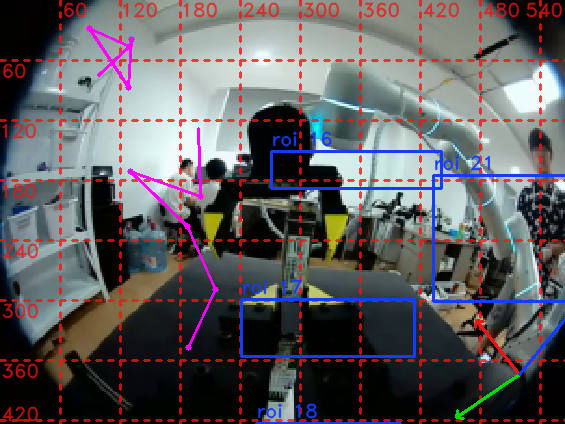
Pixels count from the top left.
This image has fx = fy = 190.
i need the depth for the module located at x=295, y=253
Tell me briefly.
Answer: Depth: 0.10 m.
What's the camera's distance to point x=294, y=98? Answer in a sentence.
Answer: That's 2.62 m.
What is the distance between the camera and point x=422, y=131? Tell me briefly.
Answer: Approximately 0.29 m.
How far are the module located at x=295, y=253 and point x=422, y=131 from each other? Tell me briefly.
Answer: Estimated: 0.39 m.
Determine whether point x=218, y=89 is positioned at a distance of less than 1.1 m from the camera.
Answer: no
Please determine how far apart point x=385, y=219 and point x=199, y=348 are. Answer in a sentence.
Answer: That's roughly 2.48 m.
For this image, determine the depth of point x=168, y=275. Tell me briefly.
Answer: Roughly 1.48 m from the viewpoint.
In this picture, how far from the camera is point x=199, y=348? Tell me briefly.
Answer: 0.21 m from the camera.
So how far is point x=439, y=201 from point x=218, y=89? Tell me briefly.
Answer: About 4.45 m apart.
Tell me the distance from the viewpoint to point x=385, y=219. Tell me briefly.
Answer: Roughly 2.26 m from the viewpoint.
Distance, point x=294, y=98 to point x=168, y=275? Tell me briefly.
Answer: Roughly 3.05 m.
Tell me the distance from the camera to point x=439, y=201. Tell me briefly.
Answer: Depth: 2.49 m.
